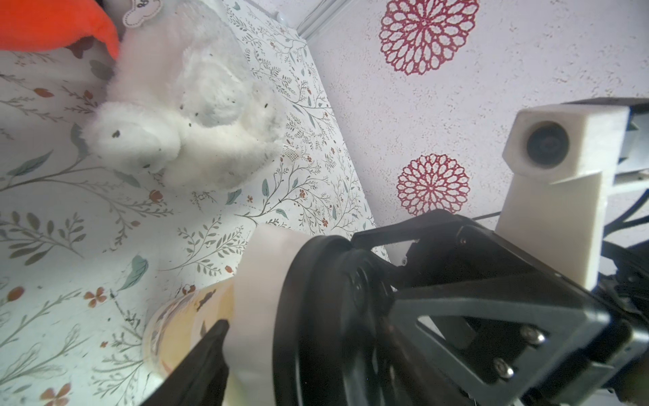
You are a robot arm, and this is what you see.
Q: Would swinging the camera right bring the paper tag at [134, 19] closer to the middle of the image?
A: no
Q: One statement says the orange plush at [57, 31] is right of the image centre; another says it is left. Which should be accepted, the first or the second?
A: the second
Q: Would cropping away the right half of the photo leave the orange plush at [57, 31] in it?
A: yes
